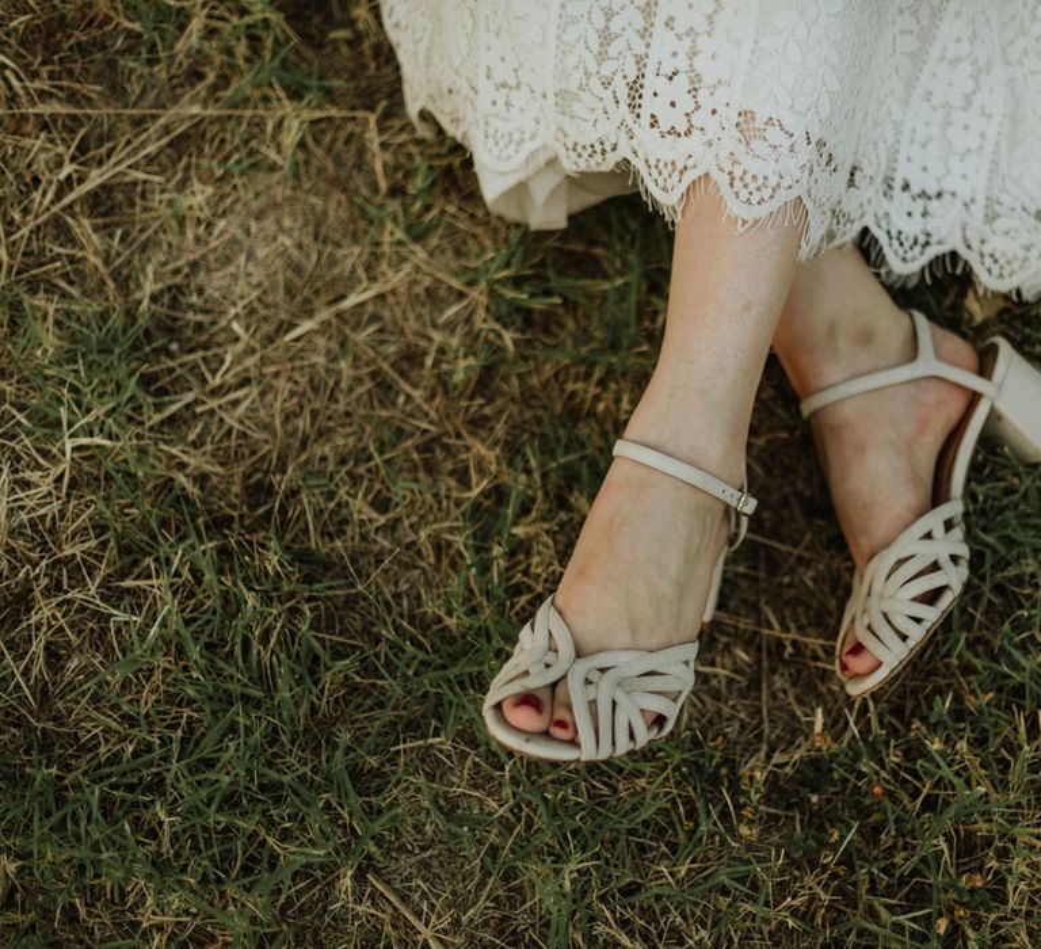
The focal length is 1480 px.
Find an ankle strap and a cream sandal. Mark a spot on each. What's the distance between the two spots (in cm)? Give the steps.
Ankle strap: at (900, 374), depth ≈ 72.8 cm
Cream sandal: at (938, 533), depth ≈ 71.4 cm
Gap across the image ≈ 7.9 cm
Depth gap = 72.8 - 71.4 = 1.4 cm
Distance = sqrt(gap across the image^2 + depth gap^2) = sqrt(7.9^2 + 1.4^2) = 8.0 cm
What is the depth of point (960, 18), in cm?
66.4
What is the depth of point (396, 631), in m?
0.751
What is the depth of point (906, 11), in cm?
65.5
